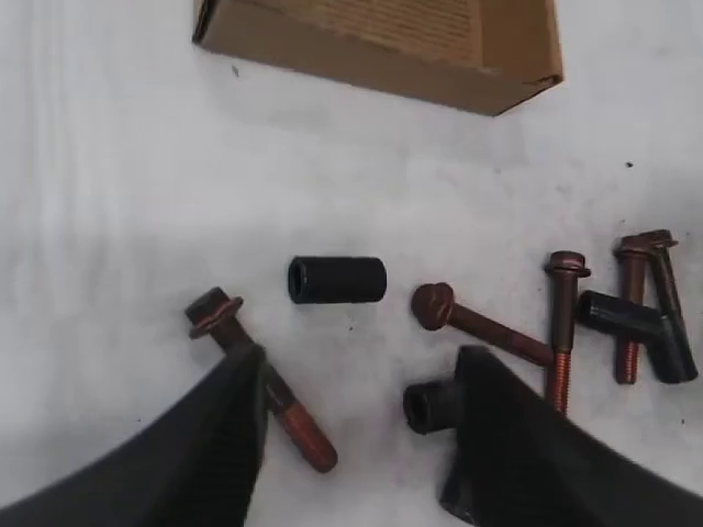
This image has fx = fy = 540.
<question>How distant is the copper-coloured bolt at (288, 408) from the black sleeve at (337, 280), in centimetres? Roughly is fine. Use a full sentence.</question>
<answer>The copper-coloured bolt at (288, 408) lies at a distance from the black sleeve at (337, 280) of about 5 cm.</answer>
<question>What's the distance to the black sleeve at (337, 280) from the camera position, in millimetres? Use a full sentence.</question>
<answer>The estimated depth of the black sleeve at (337, 280) from the camera is 197 mm.</answer>
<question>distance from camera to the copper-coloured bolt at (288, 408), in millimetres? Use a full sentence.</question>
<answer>Measured from the camera, the copper-coloured bolt at (288, 408) is 187 mm away.</answer>
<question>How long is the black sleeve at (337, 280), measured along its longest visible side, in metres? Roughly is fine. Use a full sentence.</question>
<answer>The maximum extent of the black sleeve at (337, 280) is roughly 0.04 m.</answer>
